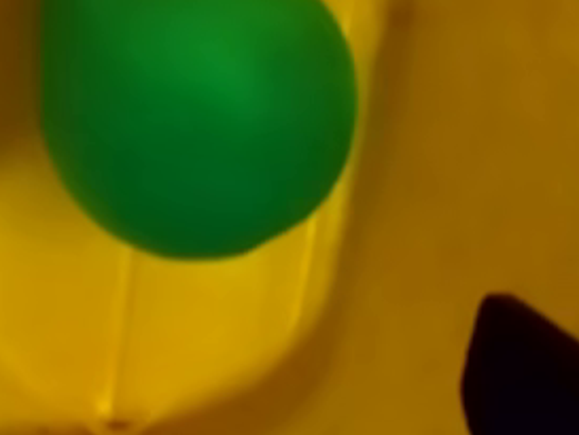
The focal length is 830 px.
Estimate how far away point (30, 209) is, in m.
0.208
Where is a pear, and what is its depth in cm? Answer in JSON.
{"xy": [196, 60], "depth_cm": 13.8}
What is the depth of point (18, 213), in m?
0.208
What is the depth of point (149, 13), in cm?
14.0
